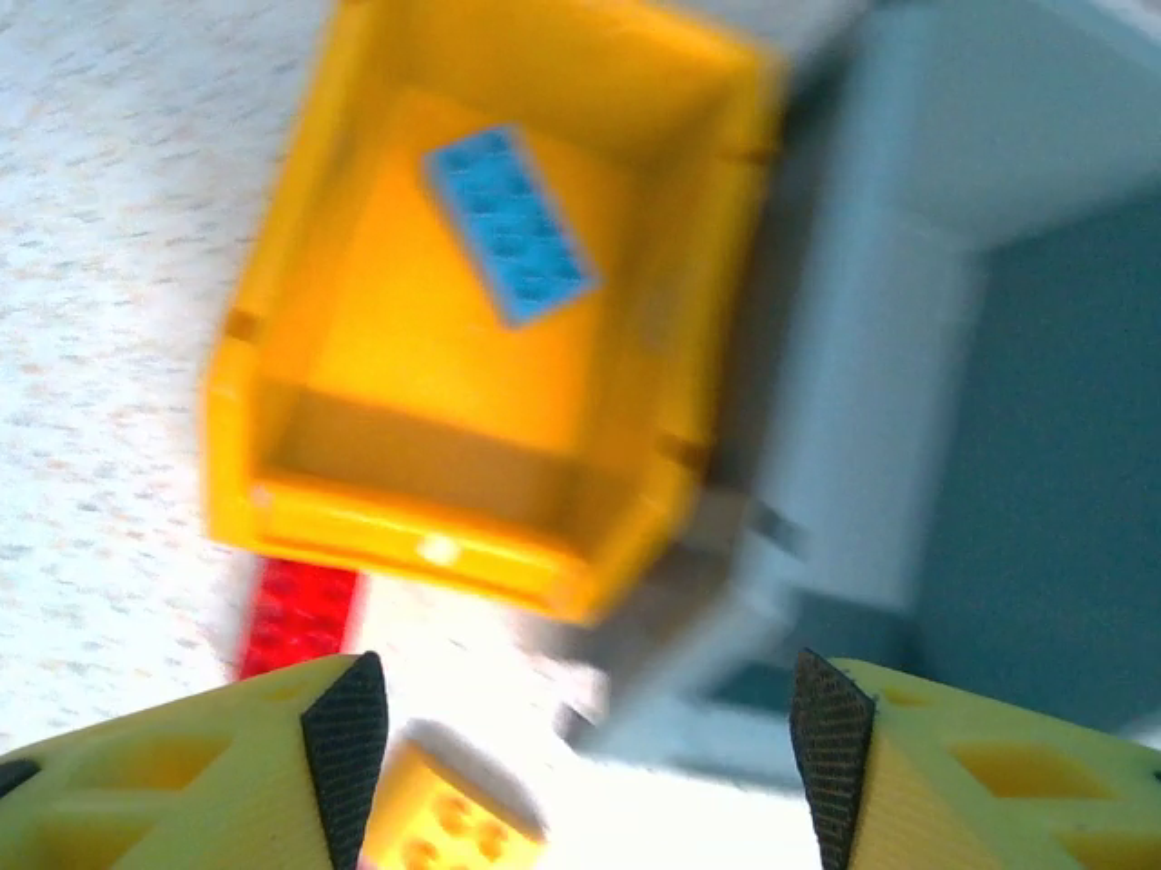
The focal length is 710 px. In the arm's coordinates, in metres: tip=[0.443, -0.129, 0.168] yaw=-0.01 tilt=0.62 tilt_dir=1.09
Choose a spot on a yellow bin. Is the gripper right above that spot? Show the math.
Yellow bin: pixel (456, 546)
Where the gripper would land: (463, 576)
Gap right in the image ~ -0.003 m
Gap up in the image ~ 0.009 m
Image right, in the arm's axes = (cos(yaw), sin(yaw)) = (cos(-0.01), sin(-0.01)) = (1.000, -0.010)
Image up, in the arm's axes = (-sin(yaw), cos(yaw)) = (0.010, 1.000)
Move = gap right * image right + gap up * image up = -0.003 * (1.000, -0.010) + 0.009 * (0.010, 1.000) = (-0.003, 0.009) m
Target = tip + move = (0.443, -0.129) + (-0.003, 0.009) = (0.440, -0.120) m
Distance to move = sqrt((-0.003)**2 + 0.009**2) = 0.009 m
Lined up (within 0.02 m)? 0.009 < 0.02, so yes
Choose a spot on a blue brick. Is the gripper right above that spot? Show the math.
Blue brick: pixel (510, 222)
Where the gripper would land: (463, 576)
Gap right in the image ~ 0.016 m
Gap up in the image ~ 0.116 m
Image right, in the arm's axes = (cos(yaw), sin(yaw)) = (cos(-0.01), sin(-0.01)) = (1.000, -0.010)
Image up, in the arm's axes = (-sin(yaw), cos(yaw)) = (0.010, 1.000)
Move = gap right * image right + gap up * image up = 0.016 * (1.000, -0.010) + 0.116 * (0.010, 1.000) = (0.017, 0.116) m
Target = tip + move = (0.443, -0.129) + (0.017, 0.116) = (0.460, -0.013) m
Distance to move = sqrt(0.017**2 + 0.116**2) = 0.117 m
Lined up (within 0.02 m)? 0.117 >= 0.02, so no
